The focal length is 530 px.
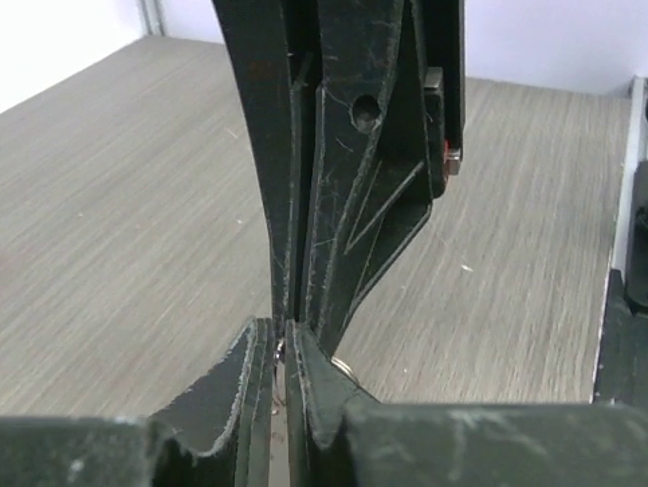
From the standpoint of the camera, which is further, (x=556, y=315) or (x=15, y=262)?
(x=15, y=262)

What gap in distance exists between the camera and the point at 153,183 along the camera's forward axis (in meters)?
0.513

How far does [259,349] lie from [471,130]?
51.0 cm

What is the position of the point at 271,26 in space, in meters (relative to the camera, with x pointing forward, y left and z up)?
(0.148, 0.015, 0.060)

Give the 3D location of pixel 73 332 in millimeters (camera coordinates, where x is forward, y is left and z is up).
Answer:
(365, 181, -64)

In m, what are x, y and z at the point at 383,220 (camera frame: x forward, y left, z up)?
(0.184, -0.020, 0.008)

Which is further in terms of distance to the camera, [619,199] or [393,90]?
[619,199]

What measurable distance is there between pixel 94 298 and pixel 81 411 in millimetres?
101

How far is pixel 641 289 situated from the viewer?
0.379 m

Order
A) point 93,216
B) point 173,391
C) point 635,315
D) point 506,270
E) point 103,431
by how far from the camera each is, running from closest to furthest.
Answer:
point 103,431
point 173,391
point 635,315
point 506,270
point 93,216

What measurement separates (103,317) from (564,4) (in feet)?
1.984

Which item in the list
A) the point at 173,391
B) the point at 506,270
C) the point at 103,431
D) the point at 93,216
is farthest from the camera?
the point at 93,216

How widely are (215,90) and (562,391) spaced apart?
53.4 centimetres

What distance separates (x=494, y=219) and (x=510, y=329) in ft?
0.405

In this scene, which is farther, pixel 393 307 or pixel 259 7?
pixel 393 307

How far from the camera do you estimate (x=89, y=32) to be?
781 mm

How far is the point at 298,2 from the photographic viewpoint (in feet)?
0.505

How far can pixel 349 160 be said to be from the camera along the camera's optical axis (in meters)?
0.155

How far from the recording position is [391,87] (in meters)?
0.151

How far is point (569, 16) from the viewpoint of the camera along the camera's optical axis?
25.08 inches

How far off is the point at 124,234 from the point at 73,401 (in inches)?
6.75

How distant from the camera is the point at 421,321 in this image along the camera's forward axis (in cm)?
36.9

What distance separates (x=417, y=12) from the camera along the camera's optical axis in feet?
0.509
